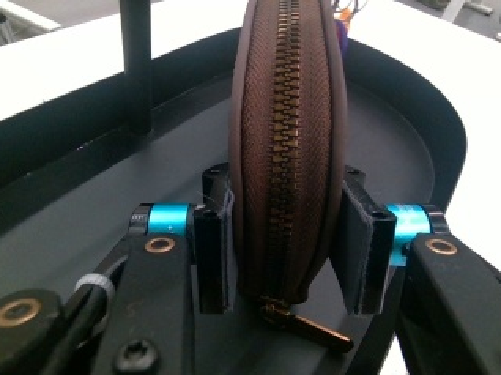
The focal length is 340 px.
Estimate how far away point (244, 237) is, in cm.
9.1
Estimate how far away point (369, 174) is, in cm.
19.0
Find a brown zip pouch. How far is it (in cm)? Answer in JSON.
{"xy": [287, 118], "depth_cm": 8.2}
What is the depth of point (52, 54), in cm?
24.6
